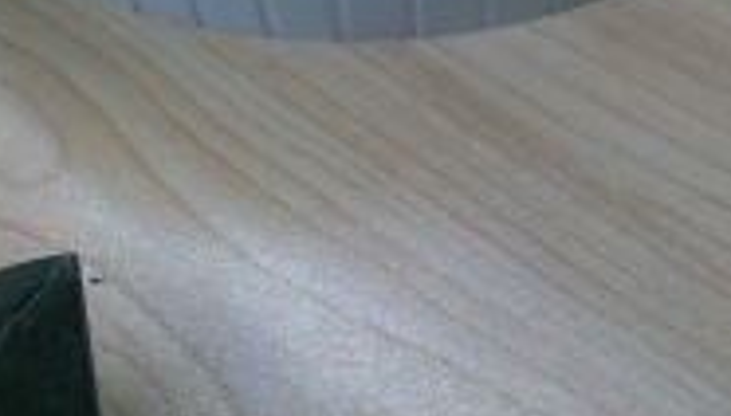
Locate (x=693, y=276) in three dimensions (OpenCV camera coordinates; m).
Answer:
(0.040, 0.008, 0.102)

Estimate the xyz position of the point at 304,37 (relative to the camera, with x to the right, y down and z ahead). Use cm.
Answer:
(-0.8, -2.4, 12.3)

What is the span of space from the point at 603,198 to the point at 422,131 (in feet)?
0.083

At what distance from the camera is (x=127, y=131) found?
118 millimetres

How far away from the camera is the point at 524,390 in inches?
3.80

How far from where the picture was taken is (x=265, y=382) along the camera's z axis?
10.0 cm

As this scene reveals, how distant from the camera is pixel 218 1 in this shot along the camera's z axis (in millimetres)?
121

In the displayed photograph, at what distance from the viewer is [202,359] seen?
0.333ft

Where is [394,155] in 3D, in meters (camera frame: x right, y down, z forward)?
(0.004, -0.007, 0.113)

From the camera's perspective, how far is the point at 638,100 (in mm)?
115

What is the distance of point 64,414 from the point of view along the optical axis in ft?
0.257

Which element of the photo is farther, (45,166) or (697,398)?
(45,166)

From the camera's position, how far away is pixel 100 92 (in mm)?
121

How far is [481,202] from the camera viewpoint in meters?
0.109

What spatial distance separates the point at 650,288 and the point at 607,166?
18 mm

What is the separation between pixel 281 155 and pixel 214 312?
0.076 feet

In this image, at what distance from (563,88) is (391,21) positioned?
0.026 metres

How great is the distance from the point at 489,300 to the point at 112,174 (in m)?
0.052

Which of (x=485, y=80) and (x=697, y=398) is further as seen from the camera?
(x=485, y=80)

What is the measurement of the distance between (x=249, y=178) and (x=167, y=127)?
1.4 centimetres

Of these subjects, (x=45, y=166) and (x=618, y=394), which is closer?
(x=618, y=394)
